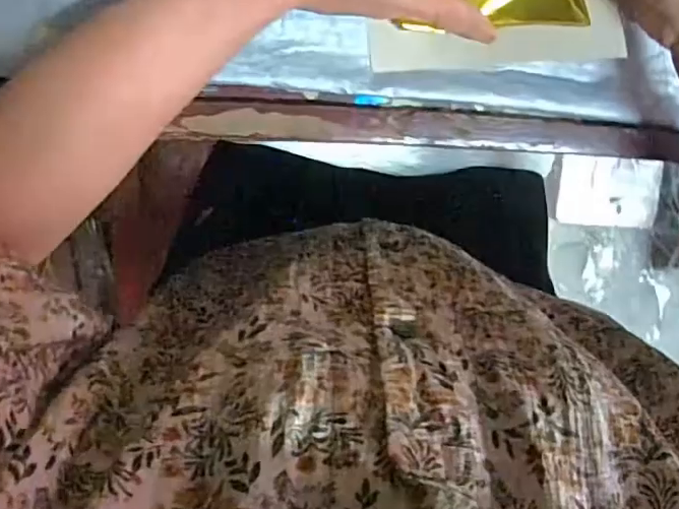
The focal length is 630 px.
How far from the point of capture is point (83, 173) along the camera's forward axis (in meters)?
0.267

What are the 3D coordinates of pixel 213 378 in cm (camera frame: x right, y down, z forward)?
(-5.2, 5.3, 25.9)

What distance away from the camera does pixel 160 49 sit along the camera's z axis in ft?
0.901

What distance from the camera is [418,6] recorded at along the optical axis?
33.2 cm

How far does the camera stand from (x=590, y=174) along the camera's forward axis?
3.386 feet

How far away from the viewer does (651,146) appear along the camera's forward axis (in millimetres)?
396

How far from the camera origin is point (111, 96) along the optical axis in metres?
0.266

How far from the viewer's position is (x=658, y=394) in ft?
0.986

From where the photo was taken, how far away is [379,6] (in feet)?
1.067

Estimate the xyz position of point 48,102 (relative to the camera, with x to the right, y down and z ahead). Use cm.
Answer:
(-13.1, -6.9, 25.7)

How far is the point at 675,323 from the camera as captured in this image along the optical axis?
1.370 metres
